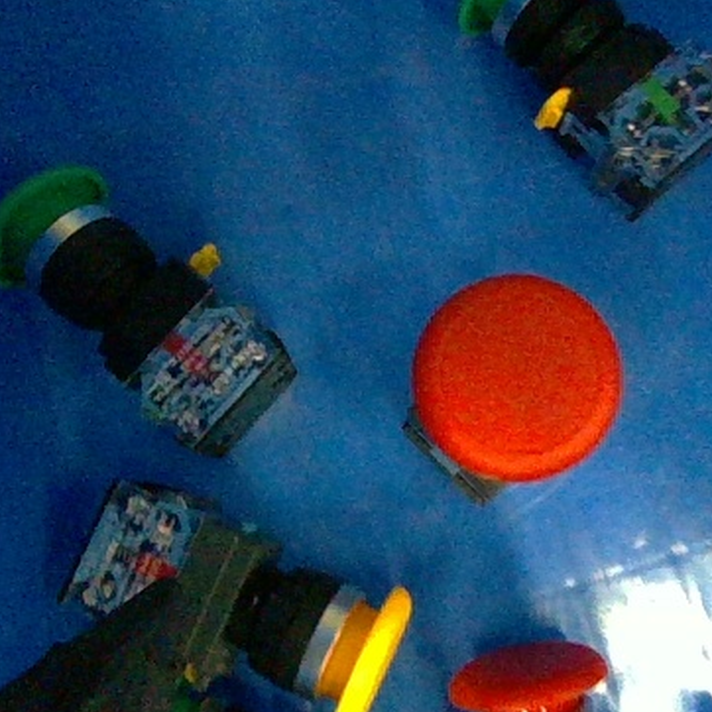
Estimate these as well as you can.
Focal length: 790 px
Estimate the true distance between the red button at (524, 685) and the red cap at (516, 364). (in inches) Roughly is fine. From the red button at (524, 685) to the red cap at (516, 364) it is 3 in.
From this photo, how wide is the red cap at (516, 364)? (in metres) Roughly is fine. The width across the red cap at (516, 364) works out to 0.04 m.
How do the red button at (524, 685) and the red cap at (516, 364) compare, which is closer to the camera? Of the red button at (524, 685) and the red cap at (516, 364), the camera is closer to the red cap.
